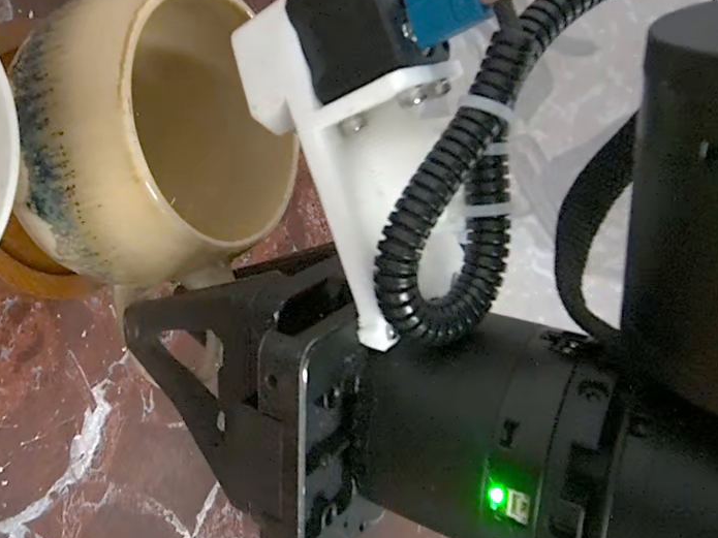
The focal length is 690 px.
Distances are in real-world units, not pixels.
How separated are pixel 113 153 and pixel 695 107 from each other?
13.7 cm

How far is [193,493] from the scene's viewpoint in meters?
0.33

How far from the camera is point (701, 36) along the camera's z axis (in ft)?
0.43

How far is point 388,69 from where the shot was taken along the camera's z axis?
171 millimetres

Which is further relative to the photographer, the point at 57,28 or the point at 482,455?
the point at 57,28

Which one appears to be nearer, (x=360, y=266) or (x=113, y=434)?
(x=360, y=266)

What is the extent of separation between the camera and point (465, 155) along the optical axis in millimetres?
157

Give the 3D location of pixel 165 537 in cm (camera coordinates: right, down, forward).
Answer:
(-9.0, 11.7, 31.6)

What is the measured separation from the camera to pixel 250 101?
0.613 ft

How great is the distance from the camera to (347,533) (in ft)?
0.66

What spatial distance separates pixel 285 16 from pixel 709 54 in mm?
93

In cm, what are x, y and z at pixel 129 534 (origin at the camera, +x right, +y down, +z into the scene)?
(-10.1, 11.1, 29.9)

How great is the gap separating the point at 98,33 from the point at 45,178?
0.148ft

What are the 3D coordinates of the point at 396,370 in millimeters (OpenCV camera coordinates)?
(7, 24, 187)

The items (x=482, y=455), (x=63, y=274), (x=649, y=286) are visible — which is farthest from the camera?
(x=63, y=274)

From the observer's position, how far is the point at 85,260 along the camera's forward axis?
219 millimetres

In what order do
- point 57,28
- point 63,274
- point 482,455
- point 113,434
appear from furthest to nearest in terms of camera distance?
point 113,434, point 63,274, point 57,28, point 482,455

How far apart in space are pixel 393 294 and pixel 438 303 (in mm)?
15

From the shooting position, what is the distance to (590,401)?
170 millimetres

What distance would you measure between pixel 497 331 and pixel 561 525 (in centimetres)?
4.2

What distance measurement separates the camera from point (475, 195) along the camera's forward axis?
170 millimetres

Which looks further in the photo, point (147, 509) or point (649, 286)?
point (147, 509)

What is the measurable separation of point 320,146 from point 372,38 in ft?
0.09
